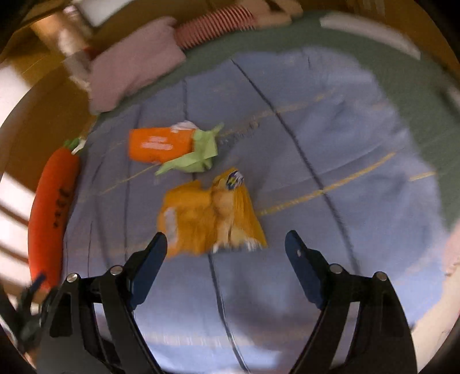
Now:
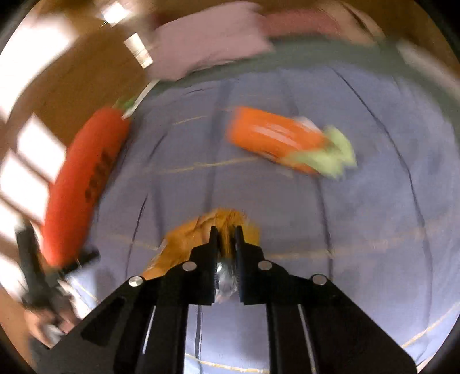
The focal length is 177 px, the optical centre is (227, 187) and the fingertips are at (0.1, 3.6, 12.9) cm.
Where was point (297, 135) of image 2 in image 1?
[173, 140]
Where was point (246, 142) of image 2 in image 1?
[140, 157]
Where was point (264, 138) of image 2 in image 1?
[149, 151]
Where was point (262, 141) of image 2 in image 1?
[148, 154]
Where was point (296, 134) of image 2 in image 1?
[173, 140]
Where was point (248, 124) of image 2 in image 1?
[136, 142]
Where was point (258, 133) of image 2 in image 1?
[144, 148]
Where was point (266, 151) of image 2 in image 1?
[153, 160]
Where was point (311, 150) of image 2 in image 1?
[183, 150]
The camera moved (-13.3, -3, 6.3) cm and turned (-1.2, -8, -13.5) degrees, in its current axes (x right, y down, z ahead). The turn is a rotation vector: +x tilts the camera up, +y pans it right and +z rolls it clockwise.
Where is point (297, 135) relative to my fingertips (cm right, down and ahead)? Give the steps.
Same point in image 1: (173, 140)
Lens distortion: too large to triangulate
Estimated depth ≈ 21.7 cm
Right of the camera ≈ 9.3 cm
Down from the camera ≈ -6.9 cm
Offset = (right, down, depth) - fingertips = (9.3, -6.9, 21.7) - (0.1, 3.6, 12.9) = (9.2, -10.5, 8.8) cm
Between the fingers? no
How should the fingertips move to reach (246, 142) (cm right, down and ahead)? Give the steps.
Same point in image 1: (140, 157)
Lens distortion: too large to triangulate
Estimated depth ≈ 25.7 cm
Right of the camera ≈ 2.8 cm
Down from the camera ≈ -6.7 cm
Offset = (right, down, depth) - fingertips = (2.8, -6.7, 25.7) - (0.1, 3.6, 12.9) = (2.7, -10.3, 12.8) cm
Between the fingers? no
